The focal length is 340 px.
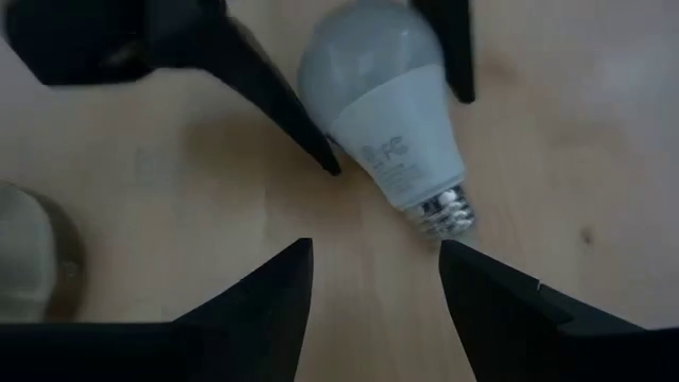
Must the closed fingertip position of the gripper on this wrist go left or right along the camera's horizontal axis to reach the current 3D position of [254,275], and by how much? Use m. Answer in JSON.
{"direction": "left", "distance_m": 0.031}

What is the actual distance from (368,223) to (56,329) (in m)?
0.13

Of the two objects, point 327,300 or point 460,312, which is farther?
point 327,300

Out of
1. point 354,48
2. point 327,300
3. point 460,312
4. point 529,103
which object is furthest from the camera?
point 529,103

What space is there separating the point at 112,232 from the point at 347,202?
0.11 m

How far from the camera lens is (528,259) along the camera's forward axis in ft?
0.48

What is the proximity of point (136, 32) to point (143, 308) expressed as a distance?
10.9 cm

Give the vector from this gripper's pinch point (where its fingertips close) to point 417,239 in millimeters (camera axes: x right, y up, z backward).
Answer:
(23, -2, -44)

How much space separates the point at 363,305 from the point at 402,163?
0.06m

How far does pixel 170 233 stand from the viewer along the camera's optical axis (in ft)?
0.52

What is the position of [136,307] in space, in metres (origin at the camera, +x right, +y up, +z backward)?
(-0.088, -0.049, -0.146)

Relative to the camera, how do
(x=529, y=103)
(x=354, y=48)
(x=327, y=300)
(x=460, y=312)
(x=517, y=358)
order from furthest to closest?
(x=529, y=103) → (x=327, y=300) → (x=354, y=48) → (x=460, y=312) → (x=517, y=358)

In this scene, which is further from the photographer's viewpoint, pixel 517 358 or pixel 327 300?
pixel 327 300

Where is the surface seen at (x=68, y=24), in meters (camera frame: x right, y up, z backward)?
(-0.080, 0.049, -0.100)

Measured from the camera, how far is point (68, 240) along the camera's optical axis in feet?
0.50

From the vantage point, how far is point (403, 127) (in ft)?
0.41

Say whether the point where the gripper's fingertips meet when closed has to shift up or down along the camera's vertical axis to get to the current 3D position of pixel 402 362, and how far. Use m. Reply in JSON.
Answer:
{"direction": "down", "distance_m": 0.048}

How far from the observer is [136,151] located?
17.6 cm

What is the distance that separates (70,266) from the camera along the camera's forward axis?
0.14 m

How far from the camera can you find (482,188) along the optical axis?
0.16 metres

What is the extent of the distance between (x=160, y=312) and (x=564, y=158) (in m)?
0.20

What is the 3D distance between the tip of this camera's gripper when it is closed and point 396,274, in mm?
43

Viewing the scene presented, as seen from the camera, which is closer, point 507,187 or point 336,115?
point 336,115

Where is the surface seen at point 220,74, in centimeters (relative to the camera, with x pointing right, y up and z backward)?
(-4.2, 4.1, -11.8)

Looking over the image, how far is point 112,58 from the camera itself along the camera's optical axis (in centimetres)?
10.5

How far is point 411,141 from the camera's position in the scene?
12.5cm

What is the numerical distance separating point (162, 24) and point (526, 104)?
16.7 cm
